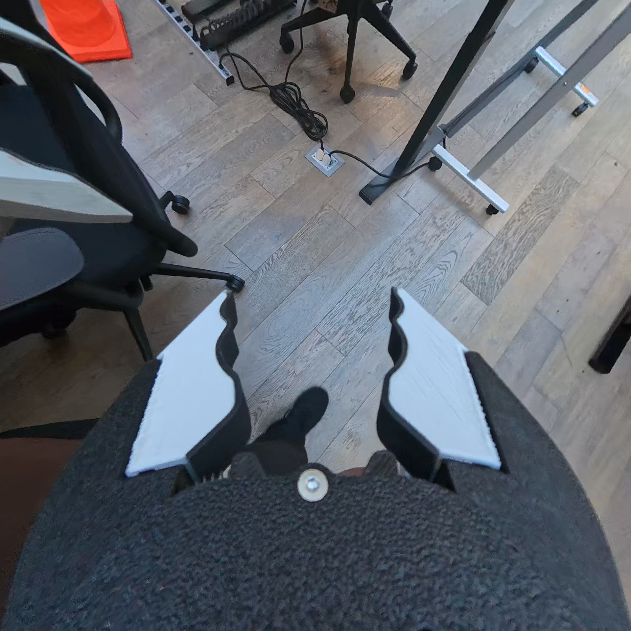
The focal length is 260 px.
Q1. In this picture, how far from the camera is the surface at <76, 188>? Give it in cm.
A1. 11.7 centimetres

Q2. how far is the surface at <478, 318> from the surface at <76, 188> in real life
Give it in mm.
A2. 1314 millimetres

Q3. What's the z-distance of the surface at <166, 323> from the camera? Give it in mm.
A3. 984 millimetres

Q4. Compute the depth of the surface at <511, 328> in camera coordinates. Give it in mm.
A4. 1157 millimetres

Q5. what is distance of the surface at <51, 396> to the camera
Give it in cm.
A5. 88.7 centimetres

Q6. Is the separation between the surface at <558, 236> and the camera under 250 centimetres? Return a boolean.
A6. True

